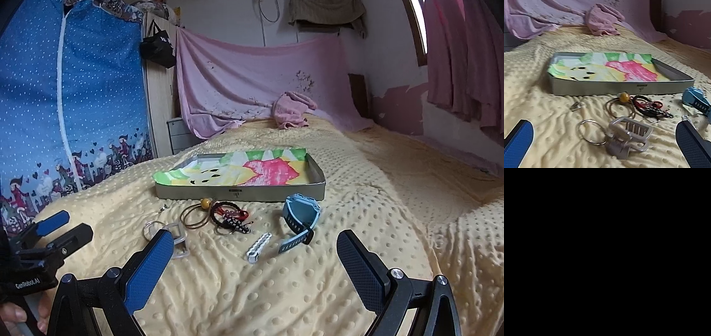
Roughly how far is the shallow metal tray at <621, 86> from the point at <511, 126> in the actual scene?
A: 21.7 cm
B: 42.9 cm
A: 21.7 cm
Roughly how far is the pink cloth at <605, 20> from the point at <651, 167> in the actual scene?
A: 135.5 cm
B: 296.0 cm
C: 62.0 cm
A: 135.5 cm
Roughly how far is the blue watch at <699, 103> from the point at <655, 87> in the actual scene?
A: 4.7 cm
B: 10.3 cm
B: 10.3 cm
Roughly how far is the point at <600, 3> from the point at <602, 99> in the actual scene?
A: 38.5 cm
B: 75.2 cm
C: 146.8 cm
C: 146.8 cm
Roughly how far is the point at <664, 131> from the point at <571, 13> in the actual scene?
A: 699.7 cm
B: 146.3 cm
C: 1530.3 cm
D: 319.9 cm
B: 146.3 cm
